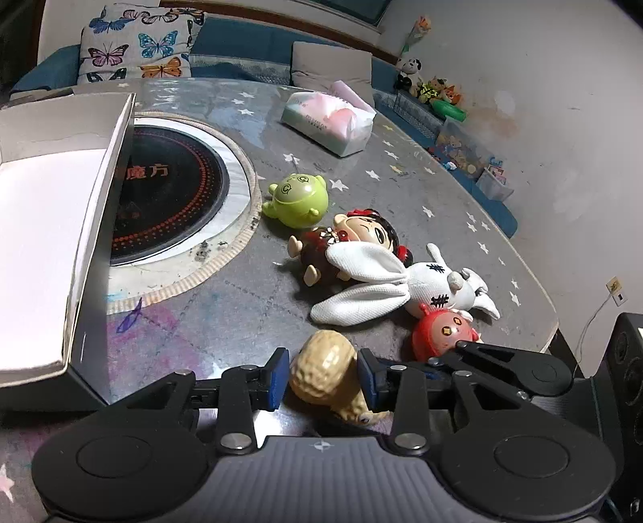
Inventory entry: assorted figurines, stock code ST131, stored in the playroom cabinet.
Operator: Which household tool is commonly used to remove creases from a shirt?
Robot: A clothes iron
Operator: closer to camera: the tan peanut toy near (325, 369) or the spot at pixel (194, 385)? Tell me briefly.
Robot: Closer: the spot at pixel (194, 385)
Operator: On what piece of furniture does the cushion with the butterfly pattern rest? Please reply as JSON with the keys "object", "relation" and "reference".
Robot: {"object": "butterfly-patterned cushion", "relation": "on", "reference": "blue sofa"}
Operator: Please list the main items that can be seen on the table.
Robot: Open box, round black hob, tissue pack, small toys
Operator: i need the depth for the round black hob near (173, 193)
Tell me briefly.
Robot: Estimated at 25.4 cm.
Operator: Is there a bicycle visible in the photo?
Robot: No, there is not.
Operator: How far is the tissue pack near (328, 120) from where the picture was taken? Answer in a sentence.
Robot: I'd say 38.3 cm.
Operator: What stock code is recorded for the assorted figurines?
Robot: ST131
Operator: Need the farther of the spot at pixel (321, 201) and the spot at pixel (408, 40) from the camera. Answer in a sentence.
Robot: I'd go with the spot at pixel (408, 40).
